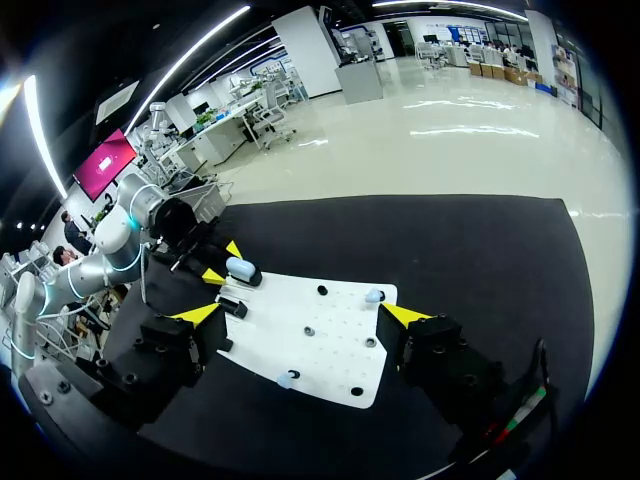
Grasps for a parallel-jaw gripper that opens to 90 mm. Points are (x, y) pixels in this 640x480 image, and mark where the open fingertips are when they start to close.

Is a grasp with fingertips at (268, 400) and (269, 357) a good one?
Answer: No

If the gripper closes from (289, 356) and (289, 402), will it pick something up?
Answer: Yes

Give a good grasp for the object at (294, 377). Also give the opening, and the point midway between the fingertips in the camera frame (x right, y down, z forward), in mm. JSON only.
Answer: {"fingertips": [[287, 395], [293, 361]], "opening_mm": 46, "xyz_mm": [-22, 177, 214]}

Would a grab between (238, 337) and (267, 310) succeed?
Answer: No

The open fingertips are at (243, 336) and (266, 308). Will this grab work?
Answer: No

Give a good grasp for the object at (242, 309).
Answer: [[240, 331], [251, 295]]

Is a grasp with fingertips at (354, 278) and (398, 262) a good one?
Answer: No

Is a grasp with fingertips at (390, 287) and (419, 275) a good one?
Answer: No

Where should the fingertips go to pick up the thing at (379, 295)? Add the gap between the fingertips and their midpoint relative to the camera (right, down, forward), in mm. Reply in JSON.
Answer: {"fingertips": [[362, 296], [389, 308]], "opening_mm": 41, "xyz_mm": [84, 85, 243]}

